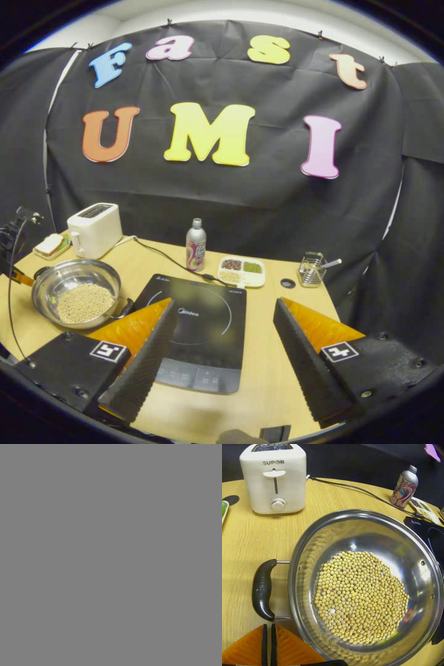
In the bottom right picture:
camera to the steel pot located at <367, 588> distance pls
0.243 meters

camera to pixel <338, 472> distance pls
0.458 meters

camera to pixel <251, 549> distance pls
0.229 meters

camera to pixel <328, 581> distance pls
0.228 meters

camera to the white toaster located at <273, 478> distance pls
0.210 meters

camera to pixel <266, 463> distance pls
0.182 meters

